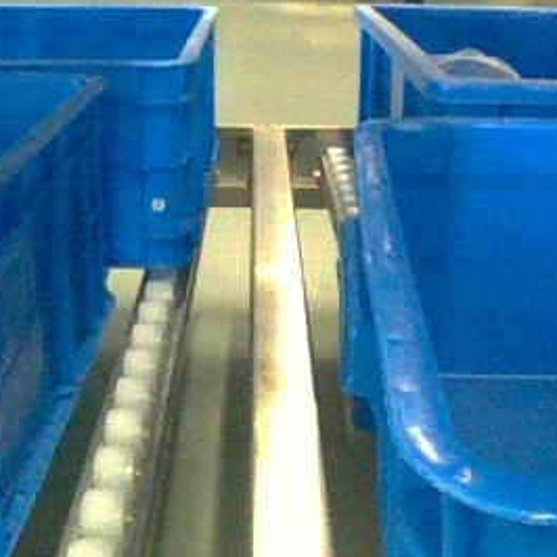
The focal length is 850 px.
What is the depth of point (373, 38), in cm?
81.4
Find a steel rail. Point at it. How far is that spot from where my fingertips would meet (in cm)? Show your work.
Where the fingertips would meet: pixel (346, 448), depth ≈ 10.0 cm
Steel rail: pixel (279, 432), depth ≈ 46.1 cm
Forward = object depth − fingertip depth = 46.1 − 10.0 = 36.1 cm
Right of the fingertips ≈ -0.5 cm
Down from the fingertips ≈ 7.3 cm
Distance = √(forward² + right² + down²) = √(36.1² + (-0.5)² + 7.3²) = 36.8 cm
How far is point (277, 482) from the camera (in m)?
0.426
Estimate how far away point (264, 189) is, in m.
0.789
